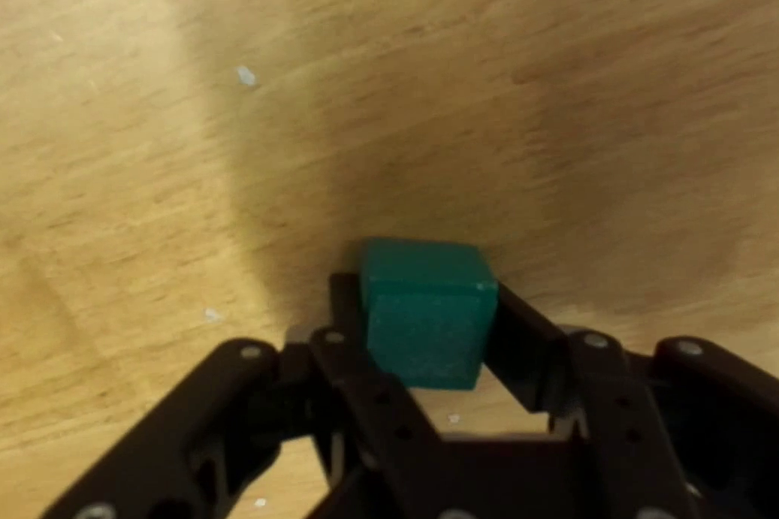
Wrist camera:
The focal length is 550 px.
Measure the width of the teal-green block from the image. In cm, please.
3.3
